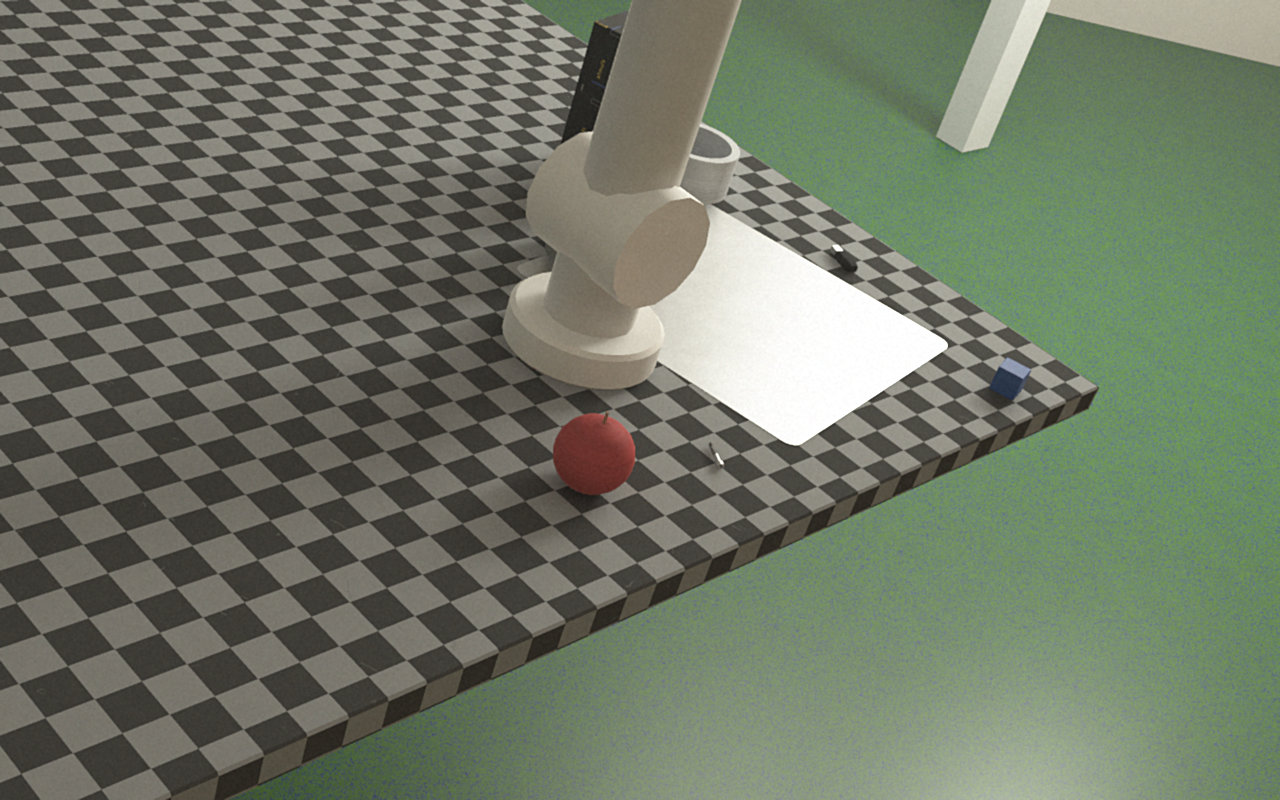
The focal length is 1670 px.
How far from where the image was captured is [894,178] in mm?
3617

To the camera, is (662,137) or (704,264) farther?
(704,264)

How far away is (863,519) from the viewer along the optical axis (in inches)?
98.21

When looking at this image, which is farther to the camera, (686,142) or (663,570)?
(686,142)

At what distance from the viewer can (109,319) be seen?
4.127 feet

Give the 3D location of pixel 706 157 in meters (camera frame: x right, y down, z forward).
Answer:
(0.070, -0.256, 1.763)

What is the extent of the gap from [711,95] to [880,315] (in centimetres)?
218.9

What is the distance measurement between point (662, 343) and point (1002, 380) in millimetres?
352

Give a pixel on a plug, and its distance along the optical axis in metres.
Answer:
(844,259), 1.675 metres

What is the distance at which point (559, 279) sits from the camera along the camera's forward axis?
135.5 centimetres

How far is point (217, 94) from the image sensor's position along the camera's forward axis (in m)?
1.61

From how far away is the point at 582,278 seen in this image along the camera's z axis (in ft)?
4.39

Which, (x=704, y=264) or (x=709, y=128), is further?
(x=709, y=128)

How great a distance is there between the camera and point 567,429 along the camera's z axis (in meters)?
1.22

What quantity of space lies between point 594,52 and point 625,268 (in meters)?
0.40

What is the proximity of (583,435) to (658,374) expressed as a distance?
21.3cm

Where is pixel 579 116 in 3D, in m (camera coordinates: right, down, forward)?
(-0.060, -0.280, 1.649)

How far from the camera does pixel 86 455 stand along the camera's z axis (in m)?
1.12
